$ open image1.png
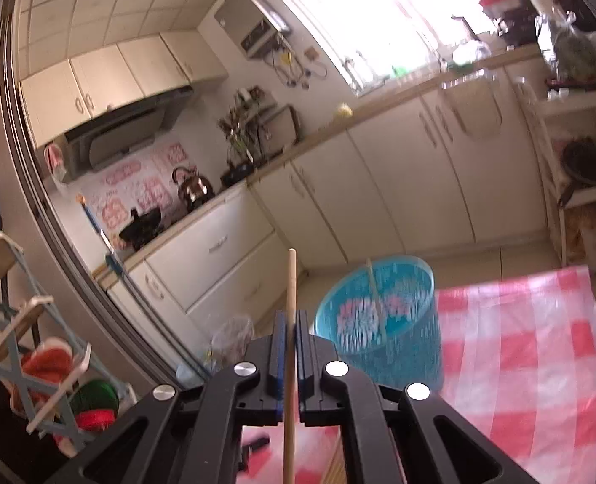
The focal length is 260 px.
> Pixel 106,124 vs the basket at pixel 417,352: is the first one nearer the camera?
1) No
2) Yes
1
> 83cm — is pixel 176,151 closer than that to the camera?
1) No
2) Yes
1
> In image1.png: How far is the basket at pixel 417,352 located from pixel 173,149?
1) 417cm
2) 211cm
2
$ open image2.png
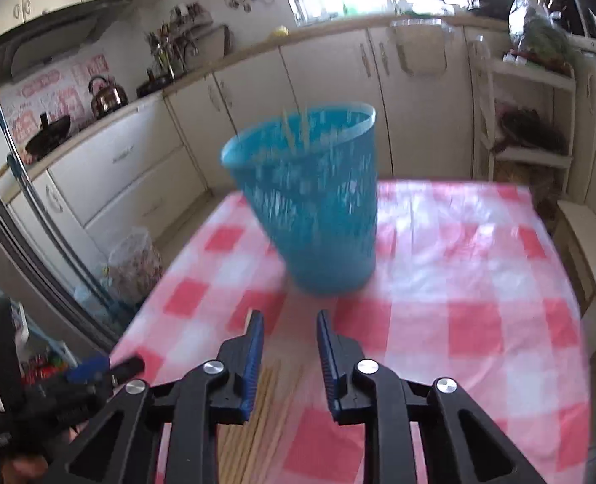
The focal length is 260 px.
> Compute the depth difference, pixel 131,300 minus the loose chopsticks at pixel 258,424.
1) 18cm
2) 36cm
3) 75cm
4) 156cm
3
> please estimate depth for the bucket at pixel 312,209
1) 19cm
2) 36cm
1
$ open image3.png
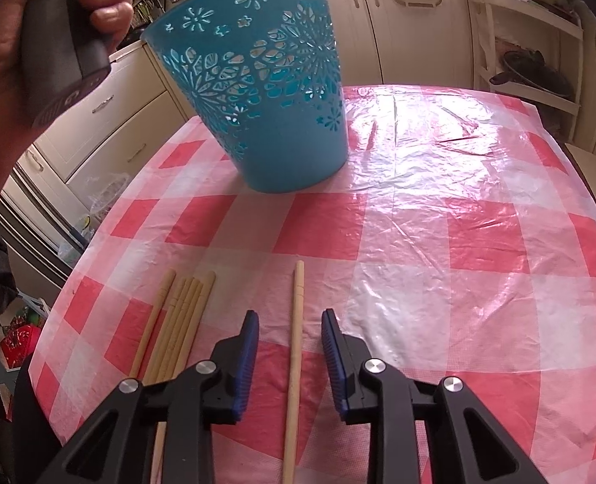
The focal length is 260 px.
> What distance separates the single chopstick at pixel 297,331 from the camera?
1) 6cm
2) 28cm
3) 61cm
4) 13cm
4
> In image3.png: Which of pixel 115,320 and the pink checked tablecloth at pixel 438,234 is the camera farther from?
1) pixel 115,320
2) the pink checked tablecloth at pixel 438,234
1
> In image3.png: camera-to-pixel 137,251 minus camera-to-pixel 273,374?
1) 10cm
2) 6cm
1
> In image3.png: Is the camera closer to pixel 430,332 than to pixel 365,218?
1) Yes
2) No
1
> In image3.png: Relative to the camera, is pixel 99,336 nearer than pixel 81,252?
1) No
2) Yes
2
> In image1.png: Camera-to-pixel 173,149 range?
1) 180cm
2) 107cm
1
